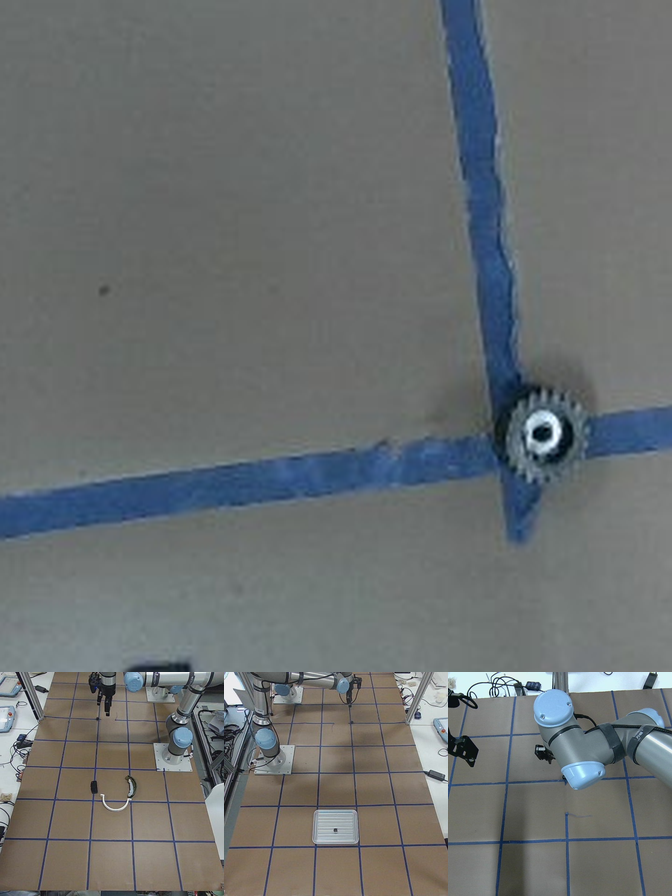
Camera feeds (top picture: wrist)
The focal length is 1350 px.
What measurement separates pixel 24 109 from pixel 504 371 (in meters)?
0.13

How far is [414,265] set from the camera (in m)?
0.32

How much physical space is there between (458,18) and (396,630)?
5.78 inches

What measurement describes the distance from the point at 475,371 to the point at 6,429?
0.372 ft

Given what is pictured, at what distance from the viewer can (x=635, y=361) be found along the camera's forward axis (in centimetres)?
32.0

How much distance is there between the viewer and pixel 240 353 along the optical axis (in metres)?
0.33

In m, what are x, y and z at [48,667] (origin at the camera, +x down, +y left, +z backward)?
(0.079, 0.068, -0.334)

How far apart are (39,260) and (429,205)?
9.5 centimetres

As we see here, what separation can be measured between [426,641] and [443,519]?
2.9 cm

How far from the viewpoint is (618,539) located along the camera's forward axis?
322mm

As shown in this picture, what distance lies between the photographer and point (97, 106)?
0.33 meters

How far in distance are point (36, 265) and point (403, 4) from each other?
0.11 meters

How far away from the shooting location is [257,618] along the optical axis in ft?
1.08

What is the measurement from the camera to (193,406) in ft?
1.08

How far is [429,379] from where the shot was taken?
0.32 metres

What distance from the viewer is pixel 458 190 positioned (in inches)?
12.68

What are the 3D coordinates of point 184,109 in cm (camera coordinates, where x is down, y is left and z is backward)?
(-5.5, 3.7, -32.7)

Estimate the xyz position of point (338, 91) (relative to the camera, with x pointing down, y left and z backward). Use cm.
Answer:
(-5.9, -0.1, -32.3)
